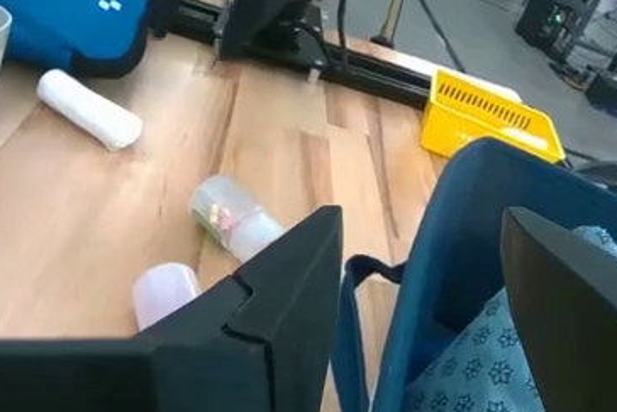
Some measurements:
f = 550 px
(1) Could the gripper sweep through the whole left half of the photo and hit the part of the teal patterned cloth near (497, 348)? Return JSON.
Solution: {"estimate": "no"}
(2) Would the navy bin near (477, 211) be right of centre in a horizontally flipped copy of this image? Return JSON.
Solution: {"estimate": "no"}
